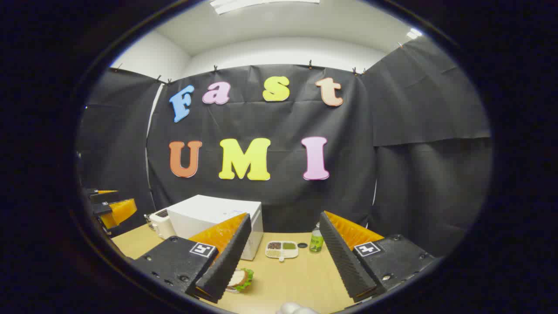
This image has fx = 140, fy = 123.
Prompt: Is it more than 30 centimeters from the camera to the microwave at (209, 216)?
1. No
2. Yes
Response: 2. Yes

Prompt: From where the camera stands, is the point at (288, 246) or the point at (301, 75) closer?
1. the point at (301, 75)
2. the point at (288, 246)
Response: 2. the point at (288, 246)

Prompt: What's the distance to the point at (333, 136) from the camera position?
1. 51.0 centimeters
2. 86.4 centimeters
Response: 2. 86.4 centimeters

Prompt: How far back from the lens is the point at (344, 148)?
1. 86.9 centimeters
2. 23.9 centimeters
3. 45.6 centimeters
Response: 1. 86.9 centimeters

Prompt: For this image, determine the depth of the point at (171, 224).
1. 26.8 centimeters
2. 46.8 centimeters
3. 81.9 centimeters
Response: 2. 46.8 centimeters

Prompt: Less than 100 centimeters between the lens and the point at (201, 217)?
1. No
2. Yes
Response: 2. Yes

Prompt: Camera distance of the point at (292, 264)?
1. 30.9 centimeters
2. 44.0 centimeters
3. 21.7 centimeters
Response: 2. 44.0 centimeters

